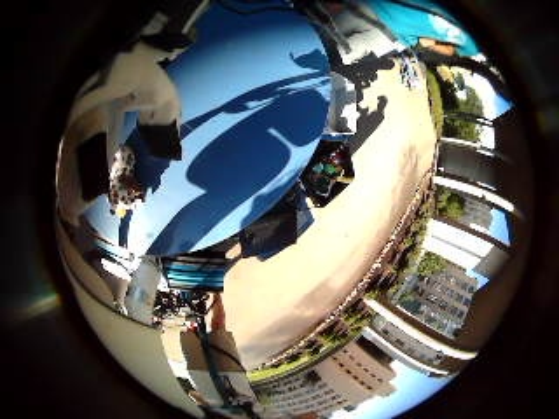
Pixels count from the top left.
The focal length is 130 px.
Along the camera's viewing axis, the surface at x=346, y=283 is 8.5 feet out.
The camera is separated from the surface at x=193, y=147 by 0.8 feet.
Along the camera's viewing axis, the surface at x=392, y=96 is 6.2 feet out.
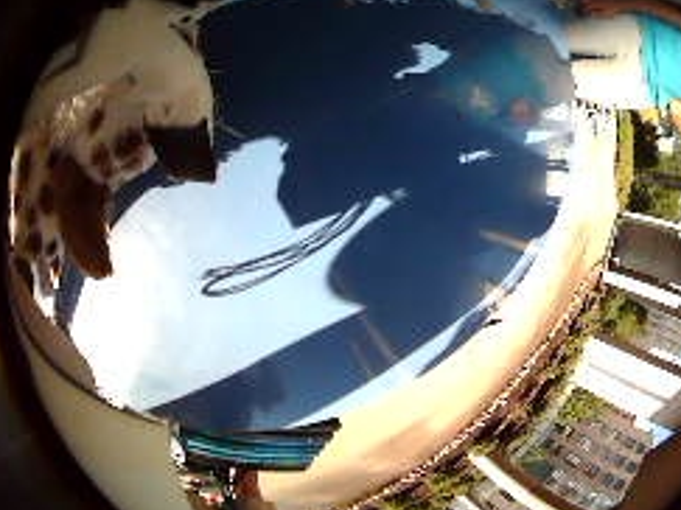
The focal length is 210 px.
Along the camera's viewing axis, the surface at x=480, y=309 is 0.8 feet out.
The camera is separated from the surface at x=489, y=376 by 6.6 feet.
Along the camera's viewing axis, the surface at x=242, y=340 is 0.5 feet out.
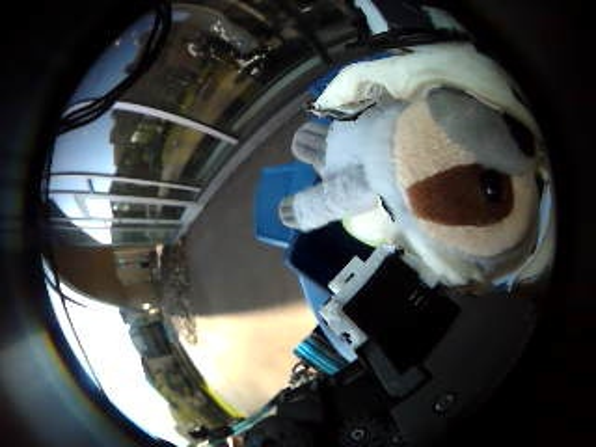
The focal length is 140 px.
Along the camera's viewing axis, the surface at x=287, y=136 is 4.2 feet out.
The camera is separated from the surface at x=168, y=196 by 6.0 feet.
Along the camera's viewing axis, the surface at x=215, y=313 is 7.4 feet out.
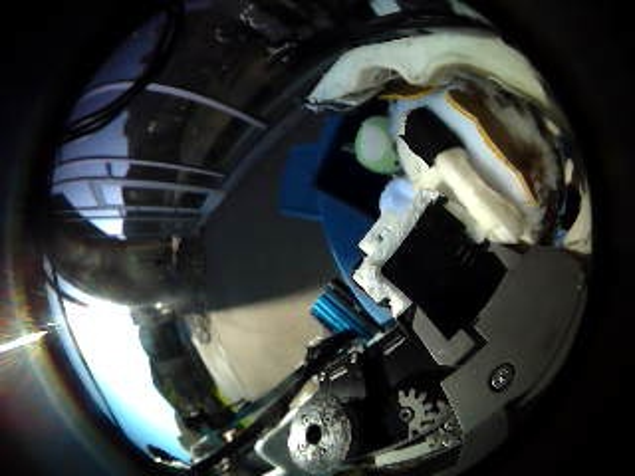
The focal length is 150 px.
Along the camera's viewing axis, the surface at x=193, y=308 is 12.6 feet out.
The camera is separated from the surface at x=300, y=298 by 4.9 feet.
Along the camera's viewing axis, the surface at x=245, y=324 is 7.5 feet out.
